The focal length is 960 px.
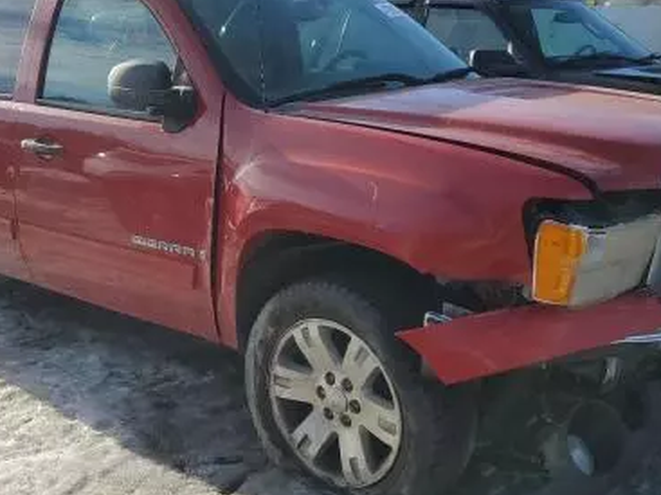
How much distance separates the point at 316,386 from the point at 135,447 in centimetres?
89

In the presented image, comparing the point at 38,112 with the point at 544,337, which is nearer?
the point at 544,337

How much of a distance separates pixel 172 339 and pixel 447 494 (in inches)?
80.6

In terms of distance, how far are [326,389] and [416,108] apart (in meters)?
1.03

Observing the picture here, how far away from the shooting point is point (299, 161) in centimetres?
324

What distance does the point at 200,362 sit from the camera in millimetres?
4684

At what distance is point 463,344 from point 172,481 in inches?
51.9

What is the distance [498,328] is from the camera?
2.82 m

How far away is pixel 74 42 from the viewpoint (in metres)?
4.17

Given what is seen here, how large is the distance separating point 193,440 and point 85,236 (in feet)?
3.15

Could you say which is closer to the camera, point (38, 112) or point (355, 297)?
point (355, 297)

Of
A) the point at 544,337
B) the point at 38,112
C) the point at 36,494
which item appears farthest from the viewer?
the point at 38,112

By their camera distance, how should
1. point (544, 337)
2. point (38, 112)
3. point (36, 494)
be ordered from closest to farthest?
point (544, 337) → point (36, 494) → point (38, 112)

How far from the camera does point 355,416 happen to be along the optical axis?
3269 millimetres

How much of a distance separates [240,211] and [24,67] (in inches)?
61.8

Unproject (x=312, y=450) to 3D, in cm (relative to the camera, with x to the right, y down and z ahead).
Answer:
(-6, 71, 340)

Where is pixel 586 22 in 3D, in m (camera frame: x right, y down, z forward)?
(2.05, -1.81, 7.70)

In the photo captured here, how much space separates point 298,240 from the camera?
3343 millimetres

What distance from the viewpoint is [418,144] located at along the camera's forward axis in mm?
3010

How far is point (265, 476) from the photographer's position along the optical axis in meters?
3.58

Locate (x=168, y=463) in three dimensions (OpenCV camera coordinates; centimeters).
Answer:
(-61, 82, 366)

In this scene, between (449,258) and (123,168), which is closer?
(449,258)

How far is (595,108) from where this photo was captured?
3.45 meters
